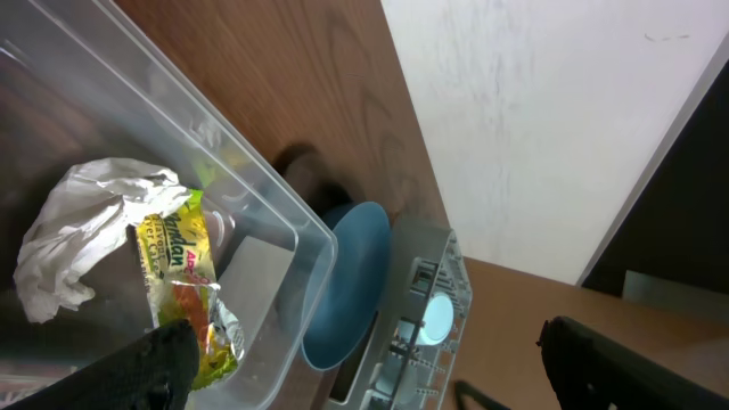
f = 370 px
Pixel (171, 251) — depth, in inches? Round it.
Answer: about 9in
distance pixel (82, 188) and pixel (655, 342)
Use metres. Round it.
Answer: about 1.26m
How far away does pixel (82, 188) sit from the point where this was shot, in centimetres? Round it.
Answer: about 19cm
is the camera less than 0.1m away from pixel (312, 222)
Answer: no
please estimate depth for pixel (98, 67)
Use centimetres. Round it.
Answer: about 16cm
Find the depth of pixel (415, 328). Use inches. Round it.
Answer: about 22in
